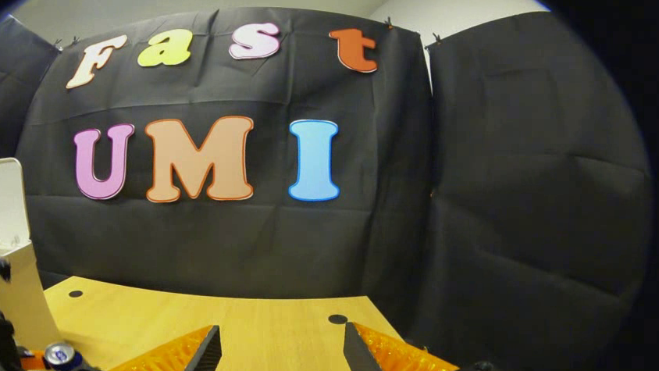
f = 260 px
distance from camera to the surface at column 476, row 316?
around 62.7 cm
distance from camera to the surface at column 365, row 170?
around 85.6 cm
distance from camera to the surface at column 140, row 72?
around 71.6 cm
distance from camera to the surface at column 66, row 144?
around 57.3 cm
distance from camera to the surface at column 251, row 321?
around 54.7 cm
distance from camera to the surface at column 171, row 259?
around 68.2 cm
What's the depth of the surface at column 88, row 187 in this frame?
around 61.6 cm
